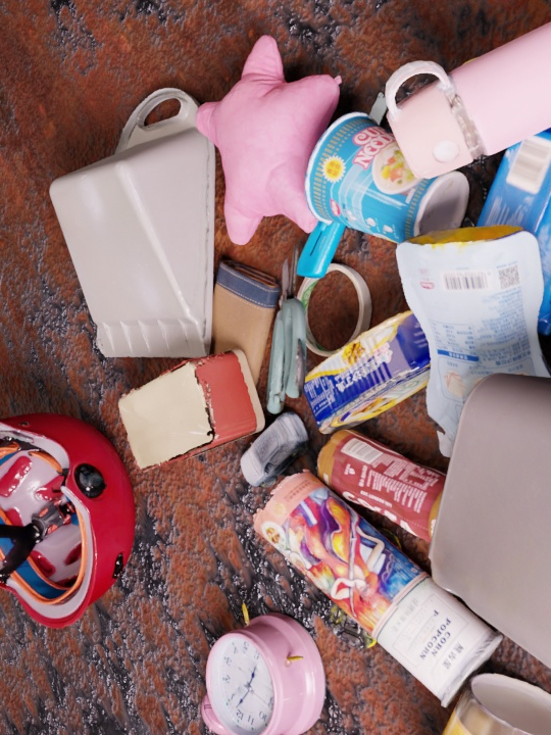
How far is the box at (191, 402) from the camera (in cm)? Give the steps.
Edge pixels: (124, 428), (255, 386)
Physical span parallel to the image plane ≈ 13.7 cm
Span in the image = sqrt((255 - 124)^2 + (428 - 386)^2) = 138 px
Focal length ≈ 940 px
Distance from the camera = focal length * physical span / span in the image = 940 * 13.7 / 138 = 93.3 cm
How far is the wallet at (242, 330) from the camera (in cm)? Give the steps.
Edge pixels: (278, 283), (254, 383)
Physical span parallel to the image plane ≈ 10.3 cm
Span in the image = sqrt((278 - 254)^2 + (383 - 283)^2) = 103 px
Distance from the camera = focal length * physical span / span in the image = 940 * 10.3 / 103 = 94.0 cm
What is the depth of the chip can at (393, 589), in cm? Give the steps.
Edge pixels: (270, 496), (473, 672)
Physical span parallel to the image plane ≈ 21.9 cm
Span in the image = sqrt((473 - 270)^2 + (672 - 496)^2) = 269 px
Distance from the camera = focal length * physical span / span in the image = 940 * 21.9 / 269 = 76.5 cm
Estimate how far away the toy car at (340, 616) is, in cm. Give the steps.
Edge pixels: (388, 529), (362, 648)
Physical span parallel to the image plane ≈ 10.6 cm
Span in the image = sqrt((388 - 362)^2 + (648 - 529)^2) = 122 px
Distance from the camera = focal length * physical span / span in the image = 940 * 10.6 / 122 = 81.7 cm
